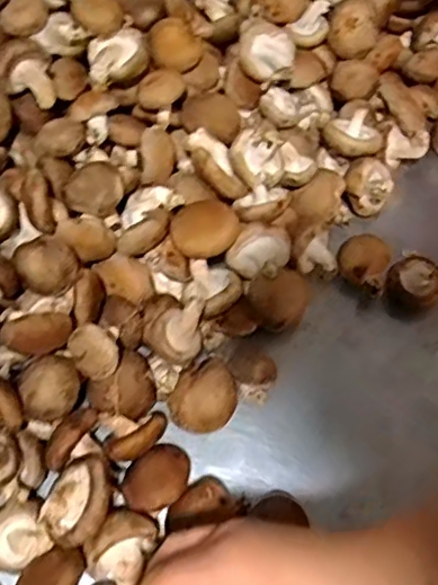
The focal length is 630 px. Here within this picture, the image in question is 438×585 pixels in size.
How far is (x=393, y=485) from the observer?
48.4cm

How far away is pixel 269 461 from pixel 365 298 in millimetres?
162

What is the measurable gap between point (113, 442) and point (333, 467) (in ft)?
0.541

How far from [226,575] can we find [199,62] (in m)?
0.400

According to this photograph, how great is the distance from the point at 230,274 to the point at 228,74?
7.54 inches

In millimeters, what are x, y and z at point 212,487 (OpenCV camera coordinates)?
(-4, 130, 442)

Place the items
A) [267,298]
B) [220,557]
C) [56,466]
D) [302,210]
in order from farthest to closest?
[302,210], [267,298], [56,466], [220,557]

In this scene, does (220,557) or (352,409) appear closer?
(220,557)

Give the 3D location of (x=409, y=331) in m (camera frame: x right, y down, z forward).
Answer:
(0.161, 0.033, 0.535)

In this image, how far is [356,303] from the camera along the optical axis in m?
0.549

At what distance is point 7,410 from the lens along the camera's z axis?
0.430 metres

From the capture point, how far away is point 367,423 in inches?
19.76

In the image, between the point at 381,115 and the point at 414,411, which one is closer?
the point at 414,411

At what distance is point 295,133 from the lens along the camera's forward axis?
1.853 ft

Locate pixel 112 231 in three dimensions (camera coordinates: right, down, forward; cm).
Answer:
(-8.2, -4.7, 48.0)

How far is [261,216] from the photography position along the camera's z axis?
495 millimetres

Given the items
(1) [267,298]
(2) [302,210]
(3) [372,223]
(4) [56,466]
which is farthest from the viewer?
(3) [372,223]

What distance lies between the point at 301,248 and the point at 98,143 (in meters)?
0.188

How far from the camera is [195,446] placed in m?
0.486

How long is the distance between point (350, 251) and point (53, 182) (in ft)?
0.833

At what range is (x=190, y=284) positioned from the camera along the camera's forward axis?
50.7 centimetres

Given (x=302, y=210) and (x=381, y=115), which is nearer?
(x=302, y=210)

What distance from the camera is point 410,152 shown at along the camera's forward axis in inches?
22.83
